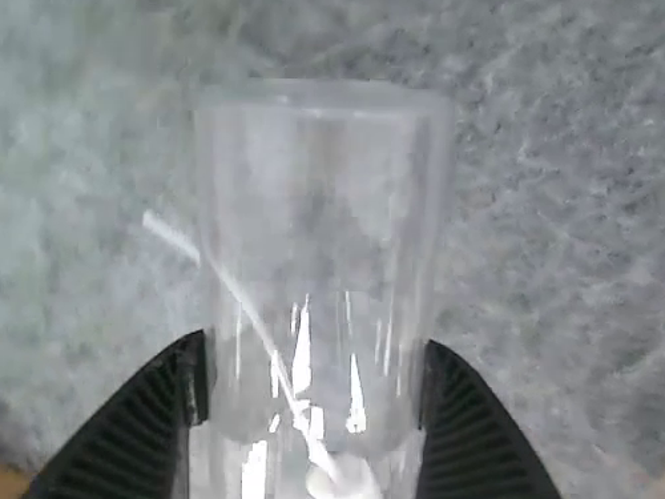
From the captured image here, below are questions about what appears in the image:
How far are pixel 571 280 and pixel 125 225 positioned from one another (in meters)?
0.136

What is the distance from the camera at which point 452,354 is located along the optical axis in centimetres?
12.6

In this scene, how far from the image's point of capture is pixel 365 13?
0.518ft

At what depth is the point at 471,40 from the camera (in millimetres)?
158

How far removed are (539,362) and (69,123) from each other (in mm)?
161

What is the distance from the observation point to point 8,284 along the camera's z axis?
0.199 meters

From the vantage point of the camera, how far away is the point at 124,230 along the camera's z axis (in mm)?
187

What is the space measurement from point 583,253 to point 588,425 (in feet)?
0.199

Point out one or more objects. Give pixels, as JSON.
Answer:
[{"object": "clear bottle", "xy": [314, 205]}]

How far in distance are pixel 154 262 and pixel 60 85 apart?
0.192 feet

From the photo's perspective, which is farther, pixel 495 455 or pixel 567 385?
pixel 567 385

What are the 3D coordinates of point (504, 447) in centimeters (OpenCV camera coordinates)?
(2.8, 3.2, 9.8)

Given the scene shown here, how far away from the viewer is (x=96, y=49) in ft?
0.552

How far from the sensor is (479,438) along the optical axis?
102 mm

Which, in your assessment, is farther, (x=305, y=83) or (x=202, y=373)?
(x=305, y=83)

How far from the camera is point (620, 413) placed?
0.636 ft

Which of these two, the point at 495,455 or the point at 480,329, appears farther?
the point at 480,329

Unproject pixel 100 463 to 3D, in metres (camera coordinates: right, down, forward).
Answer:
(-0.036, 0.033, 0.091)
